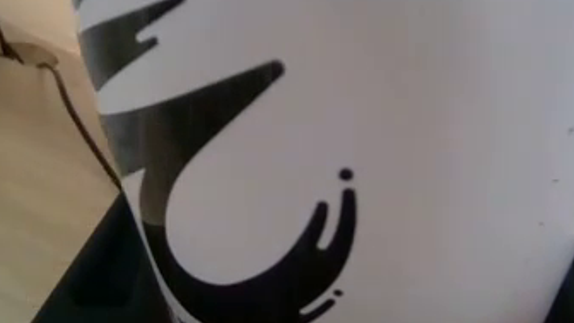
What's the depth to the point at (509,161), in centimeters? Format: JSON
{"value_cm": 6.0}
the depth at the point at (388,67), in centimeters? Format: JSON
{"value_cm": 5.5}
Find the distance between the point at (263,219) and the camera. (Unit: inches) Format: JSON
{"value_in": 2.6}
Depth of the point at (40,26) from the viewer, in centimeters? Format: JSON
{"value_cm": 53.6}
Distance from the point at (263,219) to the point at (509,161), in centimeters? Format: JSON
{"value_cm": 2.8}
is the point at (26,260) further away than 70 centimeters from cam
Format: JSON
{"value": false}
